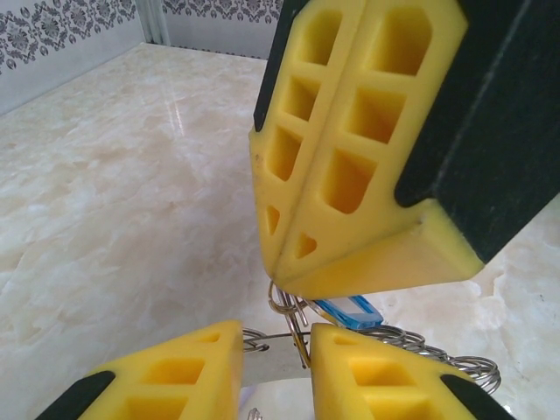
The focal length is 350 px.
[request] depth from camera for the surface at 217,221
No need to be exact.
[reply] 33 centimetres
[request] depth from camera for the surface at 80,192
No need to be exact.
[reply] 36 centimetres
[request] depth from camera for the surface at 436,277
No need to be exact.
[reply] 6 centimetres
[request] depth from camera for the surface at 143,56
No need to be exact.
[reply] 64 centimetres
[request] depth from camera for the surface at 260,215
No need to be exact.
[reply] 8 centimetres
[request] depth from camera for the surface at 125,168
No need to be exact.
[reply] 39 centimetres
